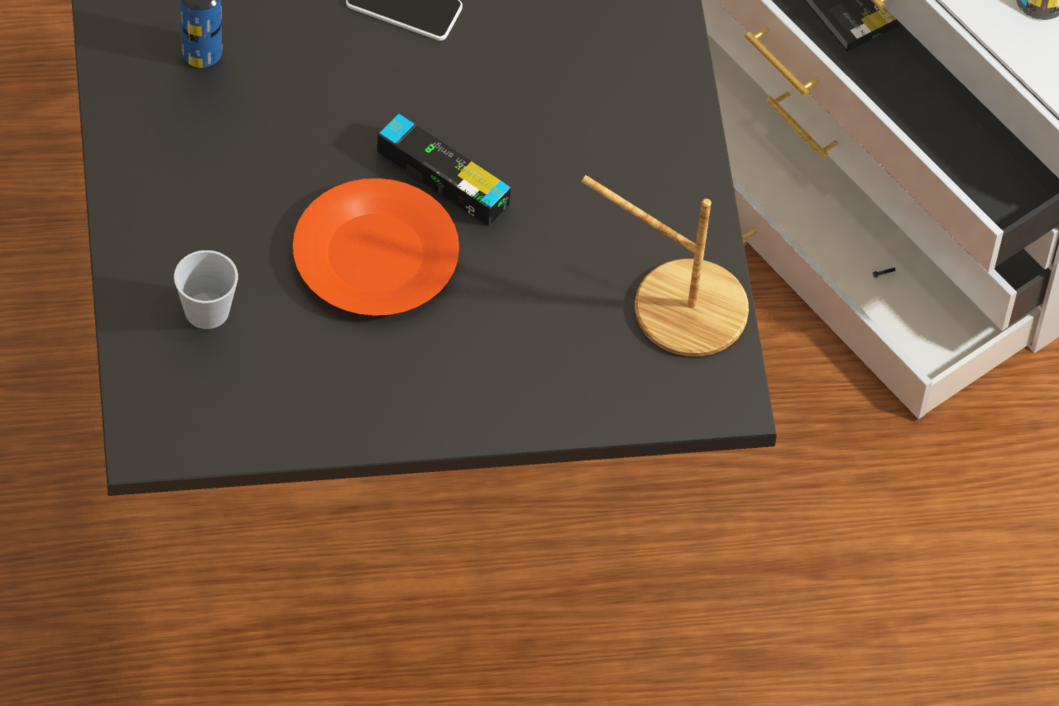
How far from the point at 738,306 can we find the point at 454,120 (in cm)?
46.8

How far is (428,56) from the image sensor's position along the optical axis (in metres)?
5.73

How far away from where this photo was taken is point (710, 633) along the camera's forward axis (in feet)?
20.24

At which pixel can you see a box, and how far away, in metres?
[443,169], 5.582 metres

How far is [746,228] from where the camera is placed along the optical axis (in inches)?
256.32

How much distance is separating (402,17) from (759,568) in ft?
3.37

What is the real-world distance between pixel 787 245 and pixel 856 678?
693 mm

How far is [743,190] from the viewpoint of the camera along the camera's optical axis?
6470 mm

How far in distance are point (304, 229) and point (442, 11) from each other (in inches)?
15.90

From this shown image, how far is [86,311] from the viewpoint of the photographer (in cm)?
642.0

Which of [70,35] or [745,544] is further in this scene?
[70,35]

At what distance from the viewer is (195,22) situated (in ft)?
18.43

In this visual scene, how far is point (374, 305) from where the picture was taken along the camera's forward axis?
5494mm

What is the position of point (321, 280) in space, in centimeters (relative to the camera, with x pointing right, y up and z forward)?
(-26.6, 9.3, 551.2)

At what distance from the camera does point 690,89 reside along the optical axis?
225.27 inches

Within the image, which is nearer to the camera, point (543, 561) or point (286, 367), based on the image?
point (286, 367)

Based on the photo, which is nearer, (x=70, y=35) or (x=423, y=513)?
(x=423, y=513)

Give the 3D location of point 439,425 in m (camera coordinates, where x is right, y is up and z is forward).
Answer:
(-0.113, -0.091, 5.416)
